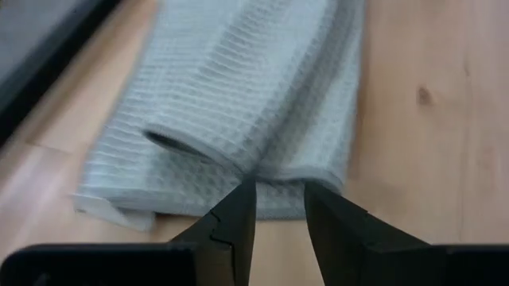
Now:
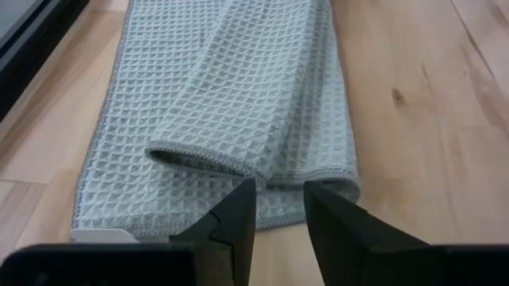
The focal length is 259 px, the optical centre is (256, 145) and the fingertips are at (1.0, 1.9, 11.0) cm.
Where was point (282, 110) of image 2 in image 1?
[274, 103]
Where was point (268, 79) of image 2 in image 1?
[270, 69]
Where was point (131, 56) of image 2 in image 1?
[157, 44]
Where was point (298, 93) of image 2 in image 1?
[299, 85]
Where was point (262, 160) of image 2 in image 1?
[240, 151]
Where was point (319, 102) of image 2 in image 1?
[324, 97]
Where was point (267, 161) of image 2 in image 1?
[245, 153]
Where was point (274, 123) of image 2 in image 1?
[262, 115]
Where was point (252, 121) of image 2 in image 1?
[242, 111]
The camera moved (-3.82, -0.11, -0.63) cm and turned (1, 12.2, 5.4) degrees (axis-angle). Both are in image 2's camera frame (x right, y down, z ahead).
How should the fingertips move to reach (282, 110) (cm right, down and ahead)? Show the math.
In image 1: (274, 103)
Lens distortion: small
Corrected for the turn = (274, 103) rotated by (-1, -12.2, -5.4) degrees = (215, 108)
Disparity in x = 215 - 282 = -67 px
Pixels from centre = 215 - 256 = -41 px
Depth = (focal length · move right - pixels from centre · move ahead) / disparity = (259 · (-3.82) - (-41) · (-0.63)) / (-67) = (-989.38 - 25.83) / (-67) = -1015.21 / (-67) = 15.2 cm
Right of the camera = (x - centre x) · depth / focal length = (282 - 256) · 15.2 / 259 = 1.5 cm
Down from the camera = (y - centre y) · depth / focal length = (110 - 145) · 15.2 / 259 = -2.1 cm
Offset = (right, down, depth) - fingertips = (1.5, -2.1, 15.2) - (1.0, 1.9, 11.0) = (0.5, -4.0, 4.2) cm
If I closed now, would that point be between the fingertips? no
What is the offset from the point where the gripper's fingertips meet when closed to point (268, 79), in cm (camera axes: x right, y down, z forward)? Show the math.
In image 1: (270, 69)
Lens distortion: small
Corrected for the turn = (270, 69) rotated by (-1, -12.2, -5.4) degrees = (208, 74)
Disparity in x = 208 - 268 = -60 px
Pixels from centre = 208 - 256 = -48 px
Depth = (focal length · move right - pixels from centre · move ahead) / disparity = (259 · (-3.82) - (-48) · (-0.63)) / (-60) = (-989.38 - 30.24) / (-60) = -1019.62 / (-60) = 17.0 cm
Right of the camera = (x - centre x) · depth / focal length = (268 - 256) · 17.0 / 259 = 0.8 cm
Down from the camera = (y - centre y) · depth / focal length = (79 - 145) · 17.0 / 259 = -4.3 cm
Offset = (right, down, depth) - fingertips = (0.8, -4.3, 17.0) - (1.0, 1.9, 11.0) = (-0.2, -6.2, 6.0) cm
If I closed now, would that point be between the fingertips? no
